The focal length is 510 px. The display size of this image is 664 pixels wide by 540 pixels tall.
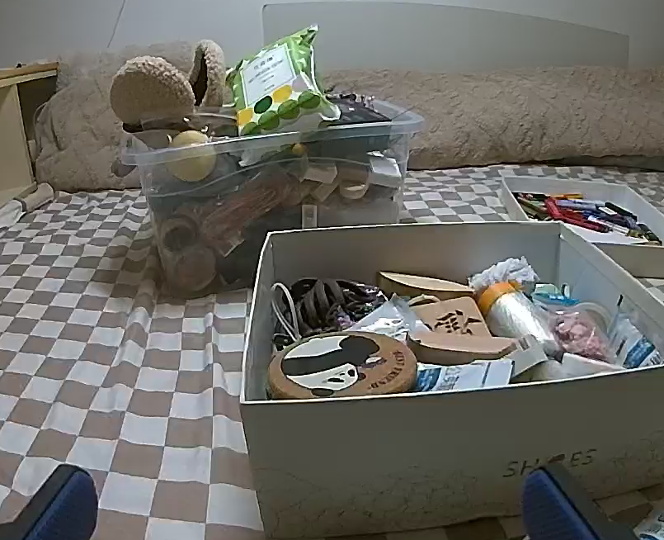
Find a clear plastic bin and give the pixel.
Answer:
(270, 188)

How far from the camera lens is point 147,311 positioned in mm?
573

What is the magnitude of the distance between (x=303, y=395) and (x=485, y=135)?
959 mm

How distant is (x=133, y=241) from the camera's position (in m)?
0.764

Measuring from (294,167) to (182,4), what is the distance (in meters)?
0.930

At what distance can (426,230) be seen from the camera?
1.603 feet

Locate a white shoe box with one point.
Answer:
(467,459)

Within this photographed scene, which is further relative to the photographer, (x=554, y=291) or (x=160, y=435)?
(x=554, y=291)

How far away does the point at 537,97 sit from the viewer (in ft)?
3.623

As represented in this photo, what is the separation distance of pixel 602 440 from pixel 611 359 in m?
0.080

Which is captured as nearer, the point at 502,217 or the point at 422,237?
the point at 422,237

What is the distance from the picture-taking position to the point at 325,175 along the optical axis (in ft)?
2.036

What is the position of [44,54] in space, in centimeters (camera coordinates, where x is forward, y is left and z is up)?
(119.6, 80.7, 64.6)

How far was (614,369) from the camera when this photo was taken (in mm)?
308

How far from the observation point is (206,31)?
1.251m

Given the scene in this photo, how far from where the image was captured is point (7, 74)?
88.1 cm

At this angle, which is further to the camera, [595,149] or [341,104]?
[595,149]

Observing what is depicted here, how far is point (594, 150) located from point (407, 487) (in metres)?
1.096

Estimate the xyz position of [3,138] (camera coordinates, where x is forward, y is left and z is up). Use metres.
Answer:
(0.961, 0.743, 0.324)
